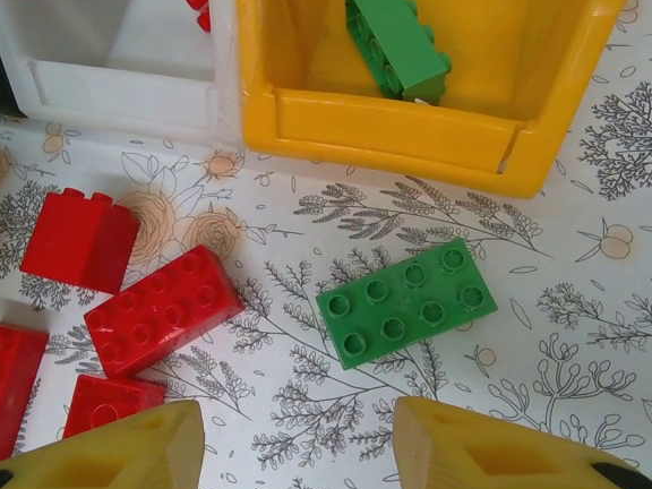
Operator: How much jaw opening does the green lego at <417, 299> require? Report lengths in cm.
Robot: 3.0 centimeters
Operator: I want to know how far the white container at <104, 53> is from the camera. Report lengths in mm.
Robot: 251 millimeters
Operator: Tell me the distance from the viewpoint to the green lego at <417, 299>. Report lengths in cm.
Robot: 17.1 centimeters
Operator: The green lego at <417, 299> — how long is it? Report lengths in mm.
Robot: 62 millimeters
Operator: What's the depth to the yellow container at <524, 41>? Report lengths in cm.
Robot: 20.6 centimeters
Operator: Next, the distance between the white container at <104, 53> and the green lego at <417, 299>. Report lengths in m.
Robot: 0.219 meters
